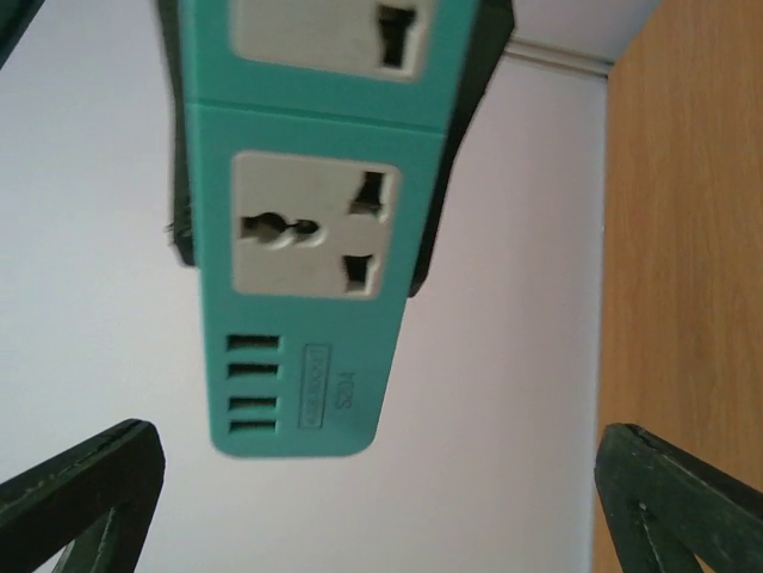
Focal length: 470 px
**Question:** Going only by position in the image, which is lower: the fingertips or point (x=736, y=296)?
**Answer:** The fingertips

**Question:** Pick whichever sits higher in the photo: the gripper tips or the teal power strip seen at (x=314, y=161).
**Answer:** The teal power strip seen at (x=314, y=161)

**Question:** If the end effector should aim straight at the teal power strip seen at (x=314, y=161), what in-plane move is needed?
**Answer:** Left 14 mm, then up 53 mm

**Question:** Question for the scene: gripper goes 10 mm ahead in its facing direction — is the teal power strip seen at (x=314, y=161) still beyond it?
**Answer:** Yes

